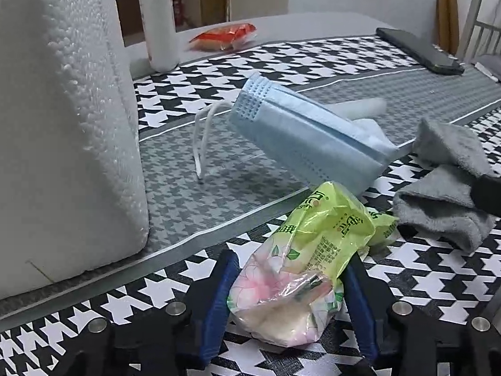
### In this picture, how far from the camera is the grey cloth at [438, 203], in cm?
Roughly 14.5 centimeters.

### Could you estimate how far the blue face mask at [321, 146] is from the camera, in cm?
Roughly 13.6 centimeters.

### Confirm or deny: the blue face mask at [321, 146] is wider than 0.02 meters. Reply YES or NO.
YES.

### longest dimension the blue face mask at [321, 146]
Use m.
Roughly 0.086 meters.

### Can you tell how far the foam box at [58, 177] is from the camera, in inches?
Roughly 3.0 inches.

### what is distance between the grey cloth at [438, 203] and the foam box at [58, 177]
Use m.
Roughly 0.188 meters.

